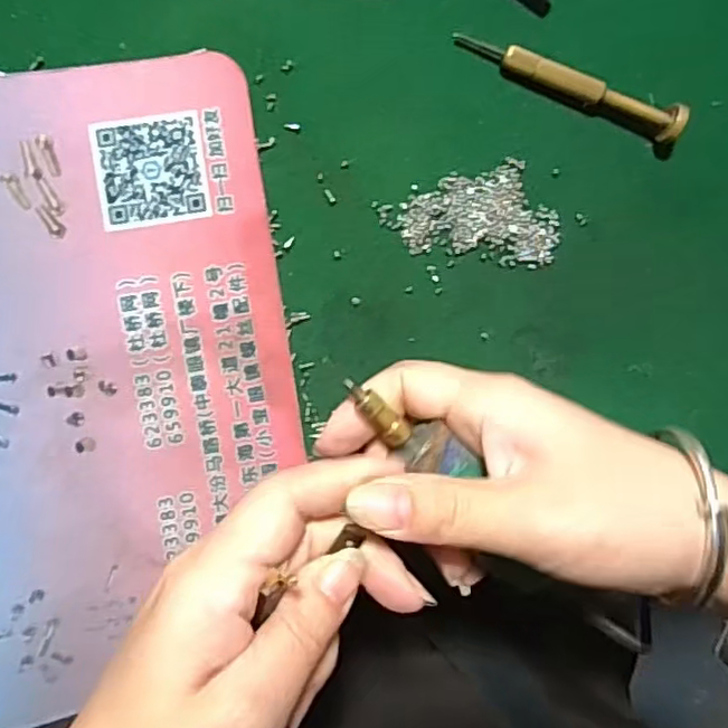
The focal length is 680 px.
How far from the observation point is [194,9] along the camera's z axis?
0.788ft

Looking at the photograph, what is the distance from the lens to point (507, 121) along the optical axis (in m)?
0.262

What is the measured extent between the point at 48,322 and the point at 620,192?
0.745ft

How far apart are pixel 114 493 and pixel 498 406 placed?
143mm

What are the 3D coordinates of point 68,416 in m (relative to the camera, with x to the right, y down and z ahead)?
(-0.108, 0.019, 0.247)

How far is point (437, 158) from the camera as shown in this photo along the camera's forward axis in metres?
0.259

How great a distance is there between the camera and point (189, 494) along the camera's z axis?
258mm

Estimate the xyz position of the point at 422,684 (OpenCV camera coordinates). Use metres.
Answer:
(0.029, 0.159, 0.353)

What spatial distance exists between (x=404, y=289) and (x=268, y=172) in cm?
6.9

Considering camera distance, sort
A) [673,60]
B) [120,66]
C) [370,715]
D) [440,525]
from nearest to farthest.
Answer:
[440,525]
[120,66]
[673,60]
[370,715]

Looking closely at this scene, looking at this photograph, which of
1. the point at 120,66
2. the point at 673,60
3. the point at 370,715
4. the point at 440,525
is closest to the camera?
the point at 440,525

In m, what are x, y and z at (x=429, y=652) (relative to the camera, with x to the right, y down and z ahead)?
(0.034, 0.151, 0.371)

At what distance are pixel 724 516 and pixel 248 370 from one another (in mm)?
161

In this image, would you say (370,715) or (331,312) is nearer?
(331,312)

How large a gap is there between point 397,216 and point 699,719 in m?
1.291

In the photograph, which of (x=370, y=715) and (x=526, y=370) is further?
(x=370, y=715)

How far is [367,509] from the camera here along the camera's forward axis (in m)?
0.200

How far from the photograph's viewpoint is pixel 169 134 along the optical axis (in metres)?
0.240

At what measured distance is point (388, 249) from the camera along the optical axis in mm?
261

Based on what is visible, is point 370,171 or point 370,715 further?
point 370,715

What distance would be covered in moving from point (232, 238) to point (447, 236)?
0.274 feet

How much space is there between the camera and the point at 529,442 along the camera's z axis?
210mm

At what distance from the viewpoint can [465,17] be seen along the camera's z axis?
255mm
